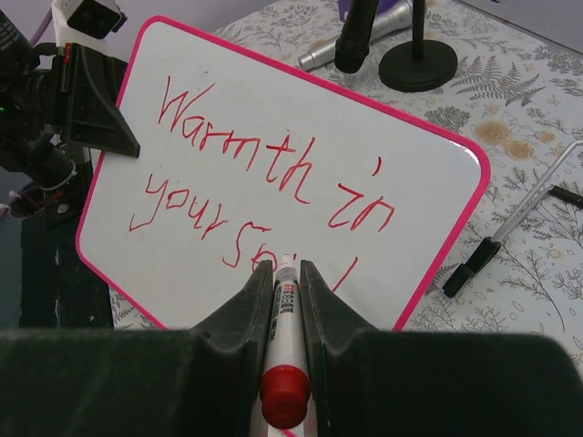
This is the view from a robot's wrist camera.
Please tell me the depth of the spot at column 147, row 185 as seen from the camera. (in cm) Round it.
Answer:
It's roughly 36cm from the lens.
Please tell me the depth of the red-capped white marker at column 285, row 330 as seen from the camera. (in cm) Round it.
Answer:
It's roughly 9cm from the lens.
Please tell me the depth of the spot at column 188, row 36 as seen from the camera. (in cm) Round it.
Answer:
It's roughly 33cm from the lens.
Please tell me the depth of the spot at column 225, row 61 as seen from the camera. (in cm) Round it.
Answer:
It's roughly 32cm from the lens.
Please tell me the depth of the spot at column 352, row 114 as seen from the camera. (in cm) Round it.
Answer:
It's roughly 28cm from the lens.
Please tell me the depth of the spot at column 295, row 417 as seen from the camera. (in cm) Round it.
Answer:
It's roughly 7cm from the lens.
